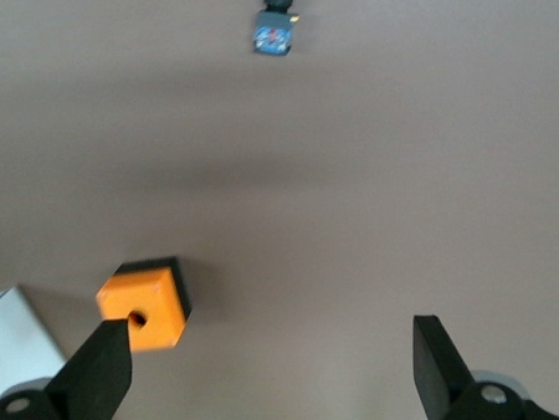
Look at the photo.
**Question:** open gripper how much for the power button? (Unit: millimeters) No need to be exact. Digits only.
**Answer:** Power button not visible.

**Question:** How wide is the cube where the fingers would close on it? (Unit: millimeters) No need to be exact. Digits only.
**Answer:** 96

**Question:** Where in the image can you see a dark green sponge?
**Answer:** Not in frame.

